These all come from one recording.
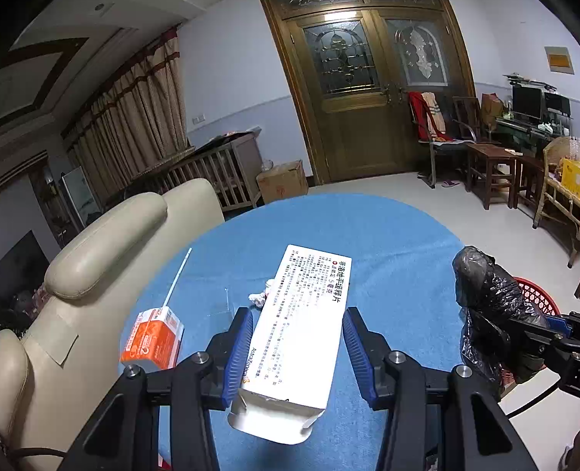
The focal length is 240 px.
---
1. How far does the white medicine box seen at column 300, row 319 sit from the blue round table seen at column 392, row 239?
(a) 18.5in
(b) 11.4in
a
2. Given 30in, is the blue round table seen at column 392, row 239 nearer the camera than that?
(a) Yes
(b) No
a
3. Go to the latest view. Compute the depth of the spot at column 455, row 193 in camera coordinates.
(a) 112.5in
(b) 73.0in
b
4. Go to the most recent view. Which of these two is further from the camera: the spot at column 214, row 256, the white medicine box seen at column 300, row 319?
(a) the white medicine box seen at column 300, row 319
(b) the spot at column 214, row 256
b
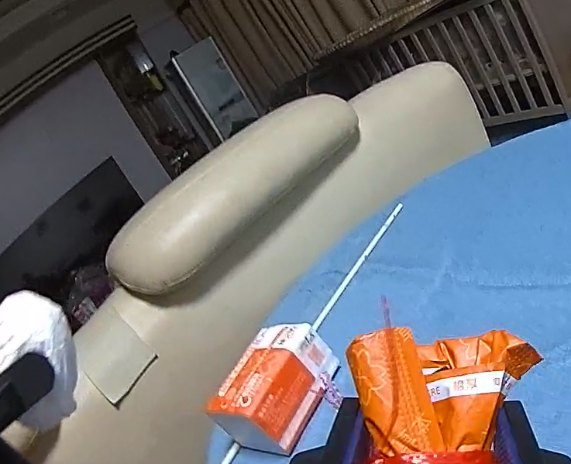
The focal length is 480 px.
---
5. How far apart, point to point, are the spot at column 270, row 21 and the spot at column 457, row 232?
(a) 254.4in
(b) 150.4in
b
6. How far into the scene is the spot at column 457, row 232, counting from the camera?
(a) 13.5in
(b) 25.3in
b
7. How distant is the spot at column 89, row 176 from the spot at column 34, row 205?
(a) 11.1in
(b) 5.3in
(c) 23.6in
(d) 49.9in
c
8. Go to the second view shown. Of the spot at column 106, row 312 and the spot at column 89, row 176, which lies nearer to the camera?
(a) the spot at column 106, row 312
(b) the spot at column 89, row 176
a
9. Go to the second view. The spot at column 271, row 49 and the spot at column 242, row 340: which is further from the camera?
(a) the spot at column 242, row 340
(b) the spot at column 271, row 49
b
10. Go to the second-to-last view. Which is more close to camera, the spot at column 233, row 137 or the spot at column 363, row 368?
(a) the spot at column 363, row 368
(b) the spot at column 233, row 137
a
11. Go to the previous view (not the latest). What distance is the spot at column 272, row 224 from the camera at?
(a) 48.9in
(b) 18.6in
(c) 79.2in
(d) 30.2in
d
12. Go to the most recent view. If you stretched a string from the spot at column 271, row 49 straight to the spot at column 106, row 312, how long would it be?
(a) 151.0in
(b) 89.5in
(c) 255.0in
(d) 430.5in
a
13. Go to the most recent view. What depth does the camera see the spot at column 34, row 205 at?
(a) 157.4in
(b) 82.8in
a
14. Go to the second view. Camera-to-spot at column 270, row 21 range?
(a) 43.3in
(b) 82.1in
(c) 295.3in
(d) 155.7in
d
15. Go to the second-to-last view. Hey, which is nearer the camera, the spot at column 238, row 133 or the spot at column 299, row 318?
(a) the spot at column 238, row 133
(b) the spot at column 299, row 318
b
